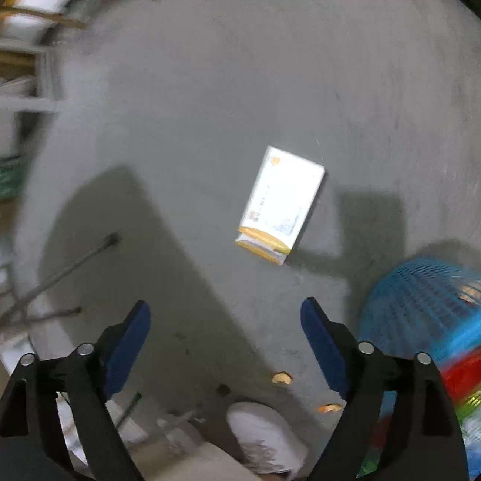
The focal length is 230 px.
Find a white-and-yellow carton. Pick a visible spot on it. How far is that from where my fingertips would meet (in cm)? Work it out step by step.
Where the fingertips would meet: pixel (225, 308), depth ≈ 12.9 cm
White-and-yellow carton: pixel (282, 204), depth ≈ 27.6 cm
Forward = object depth − fingertip depth = 27.6 − 12.9 = 14.7 cm
Right of the fingertips ≈ 7.2 cm
Down from the fingertips ≈ -8.8 cm
Distance = √(forward² + right² + down²) = √(14.7² + 7.2² + (-8.8)²) = 18.6 cm
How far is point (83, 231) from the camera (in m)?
0.49
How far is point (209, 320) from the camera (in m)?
0.38
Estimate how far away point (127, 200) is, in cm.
40.4
